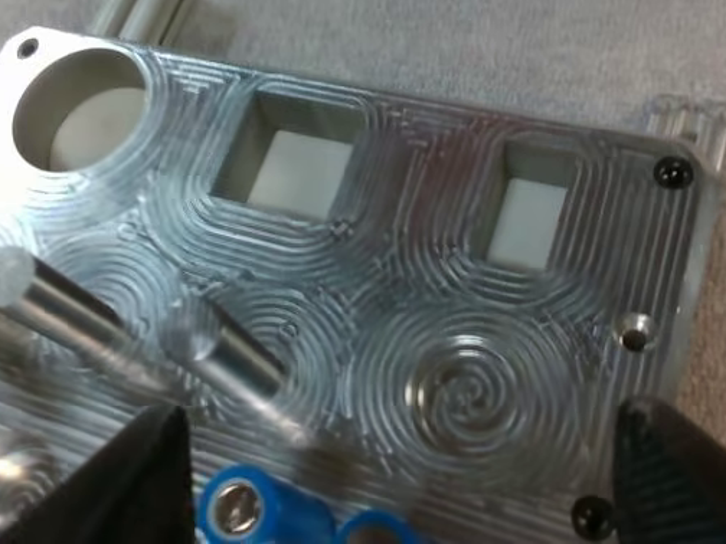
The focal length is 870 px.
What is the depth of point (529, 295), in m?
0.24
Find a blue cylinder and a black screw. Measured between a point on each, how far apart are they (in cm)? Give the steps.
Blue cylinder: at (249, 507), depth ~ 18.5 cm
Black screw: at (671, 170), depth ~ 24.4 cm
Gap in the image plane ~ 13.2 cm
Depth gap = 24.4 - 18.5 = 5.9 cm
Total distance = sqrt(gap in the image plane**2 + depth gap**2) = sqrt(13.2**2 + 5.9**2) = 14.5 cm
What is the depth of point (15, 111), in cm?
30.7
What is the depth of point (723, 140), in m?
0.28
